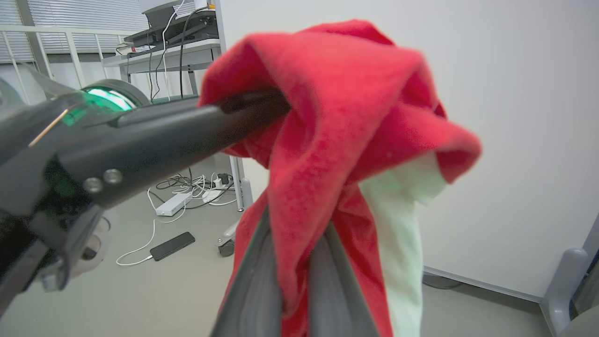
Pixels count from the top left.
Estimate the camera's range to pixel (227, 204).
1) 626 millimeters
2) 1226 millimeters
2

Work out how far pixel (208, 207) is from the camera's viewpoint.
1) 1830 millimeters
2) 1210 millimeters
2

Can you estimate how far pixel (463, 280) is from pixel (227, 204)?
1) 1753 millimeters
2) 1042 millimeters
2

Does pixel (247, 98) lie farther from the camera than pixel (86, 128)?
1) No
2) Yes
2

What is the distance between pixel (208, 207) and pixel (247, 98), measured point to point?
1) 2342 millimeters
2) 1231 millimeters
2

